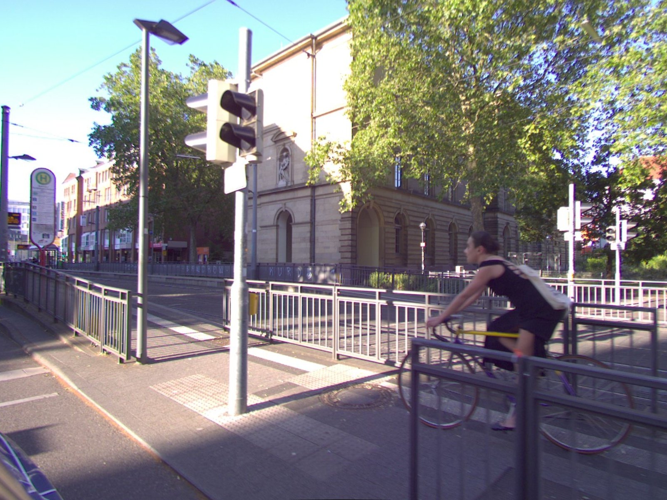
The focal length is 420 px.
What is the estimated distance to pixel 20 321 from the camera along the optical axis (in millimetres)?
8632

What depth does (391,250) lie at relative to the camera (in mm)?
28421

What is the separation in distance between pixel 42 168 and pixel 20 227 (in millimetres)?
12989

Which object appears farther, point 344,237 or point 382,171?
point 344,237

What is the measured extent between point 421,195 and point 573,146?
51.2ft

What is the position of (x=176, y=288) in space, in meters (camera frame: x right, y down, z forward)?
(-7.44, 1.78, 19.91)

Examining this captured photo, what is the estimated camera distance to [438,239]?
33552 millimetres

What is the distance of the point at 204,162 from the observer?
37223 millimetres

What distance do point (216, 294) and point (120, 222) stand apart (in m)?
29.0

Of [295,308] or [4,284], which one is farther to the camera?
[4,284]

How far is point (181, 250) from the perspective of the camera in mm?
60937

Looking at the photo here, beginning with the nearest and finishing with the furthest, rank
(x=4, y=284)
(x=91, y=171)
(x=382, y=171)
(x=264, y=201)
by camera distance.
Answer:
(x=4, y=284) < (x=382, y=171) < (x=264, y=201) < (x=91, y=171)

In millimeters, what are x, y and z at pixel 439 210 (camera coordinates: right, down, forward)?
(8642, -3125, 33734)

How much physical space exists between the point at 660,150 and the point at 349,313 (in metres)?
14.5

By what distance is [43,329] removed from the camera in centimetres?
791

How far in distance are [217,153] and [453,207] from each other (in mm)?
33944

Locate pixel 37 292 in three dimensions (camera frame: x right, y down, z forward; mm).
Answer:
(-6468, 905, 9263)

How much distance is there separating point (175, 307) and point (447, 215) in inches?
1078

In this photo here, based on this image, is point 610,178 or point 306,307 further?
point 610,178

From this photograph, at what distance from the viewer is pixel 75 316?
816cm

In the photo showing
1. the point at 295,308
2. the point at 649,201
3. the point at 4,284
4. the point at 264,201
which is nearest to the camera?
the point at 295,308

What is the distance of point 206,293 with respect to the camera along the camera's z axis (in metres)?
16.9

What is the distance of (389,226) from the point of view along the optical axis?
28346 millimetres
